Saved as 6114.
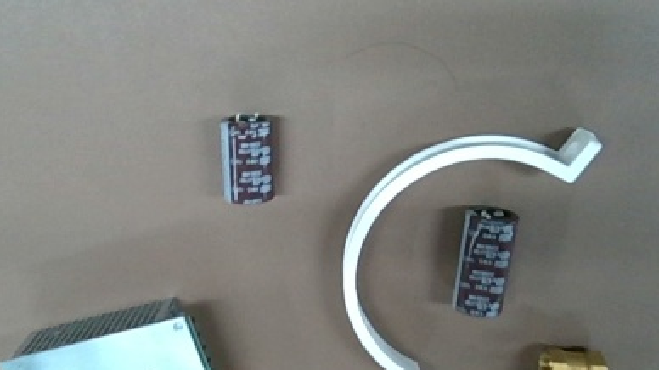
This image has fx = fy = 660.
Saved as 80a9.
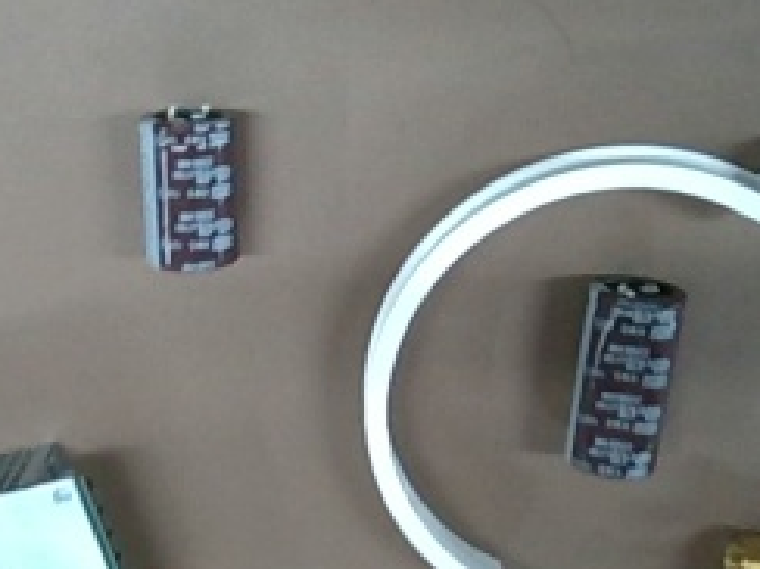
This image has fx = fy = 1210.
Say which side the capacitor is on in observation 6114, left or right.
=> right
